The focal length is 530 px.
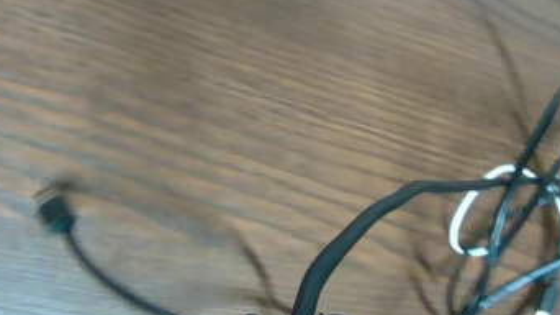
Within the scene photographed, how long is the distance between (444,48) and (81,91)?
247 millimetres

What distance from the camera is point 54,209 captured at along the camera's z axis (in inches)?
11.26

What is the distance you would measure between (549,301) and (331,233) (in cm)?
19.1

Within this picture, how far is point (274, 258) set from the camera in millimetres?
326

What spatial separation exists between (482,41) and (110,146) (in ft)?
0.899

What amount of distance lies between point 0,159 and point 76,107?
46 millimetres

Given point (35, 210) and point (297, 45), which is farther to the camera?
point (297, 45)

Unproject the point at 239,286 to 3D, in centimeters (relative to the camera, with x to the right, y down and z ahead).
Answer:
(-2.4, 7.7, 31.8)

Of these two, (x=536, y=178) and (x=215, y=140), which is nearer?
(x=215, y=140)

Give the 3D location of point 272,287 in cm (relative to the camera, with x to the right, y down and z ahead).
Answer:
(-0.4, 7.9, 32.5)

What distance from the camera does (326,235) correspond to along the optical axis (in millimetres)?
339

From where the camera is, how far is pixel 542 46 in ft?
1.352

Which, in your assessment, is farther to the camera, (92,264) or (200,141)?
(200,141)

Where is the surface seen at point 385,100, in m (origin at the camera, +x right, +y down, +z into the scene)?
(0.072, -0.038, 0.360)

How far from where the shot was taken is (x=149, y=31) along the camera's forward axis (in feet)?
1.014

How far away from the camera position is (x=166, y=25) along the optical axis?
0.312m

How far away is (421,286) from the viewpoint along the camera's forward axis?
1.183 feet

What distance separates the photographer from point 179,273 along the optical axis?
1.004 feet

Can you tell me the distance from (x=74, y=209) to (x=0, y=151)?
47 millimetres

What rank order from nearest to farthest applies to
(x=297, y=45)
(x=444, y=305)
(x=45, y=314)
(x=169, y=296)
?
(x=45, y=314) < (x=169, y=296) < (x=297, y=45) < (x=444, y=305)

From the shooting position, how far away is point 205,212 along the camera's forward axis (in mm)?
313

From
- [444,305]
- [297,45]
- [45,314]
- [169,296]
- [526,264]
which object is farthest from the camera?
[526,264]

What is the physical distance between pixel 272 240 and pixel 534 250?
0.211m
